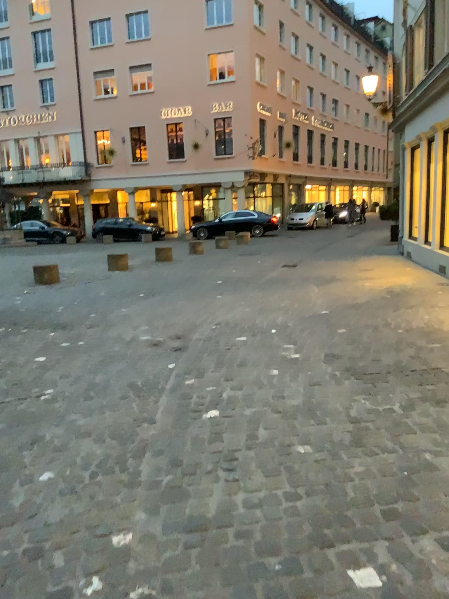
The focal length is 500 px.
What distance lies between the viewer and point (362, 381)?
12.2 feet

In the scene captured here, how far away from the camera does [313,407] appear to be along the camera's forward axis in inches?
129

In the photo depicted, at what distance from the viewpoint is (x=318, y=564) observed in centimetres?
183

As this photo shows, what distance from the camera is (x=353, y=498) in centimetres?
223

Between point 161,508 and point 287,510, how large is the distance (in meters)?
0.57

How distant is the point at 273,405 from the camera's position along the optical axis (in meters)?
3.36

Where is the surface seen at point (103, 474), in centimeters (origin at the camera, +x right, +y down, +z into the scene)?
(-62, 94, 255)

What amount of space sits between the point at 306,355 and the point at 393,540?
2.53 meters

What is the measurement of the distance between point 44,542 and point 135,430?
1.07 meters

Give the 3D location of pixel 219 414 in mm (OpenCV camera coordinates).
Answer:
(-24, 794, 3248)

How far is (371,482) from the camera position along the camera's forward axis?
2354mm

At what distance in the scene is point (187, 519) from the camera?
7.02 ft

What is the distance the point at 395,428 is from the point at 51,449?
2.01 metres

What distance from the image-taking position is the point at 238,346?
484 centimetres

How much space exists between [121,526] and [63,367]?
8.28 feet

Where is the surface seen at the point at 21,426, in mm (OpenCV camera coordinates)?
(-1320, 866, 3232)

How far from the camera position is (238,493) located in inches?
91.0
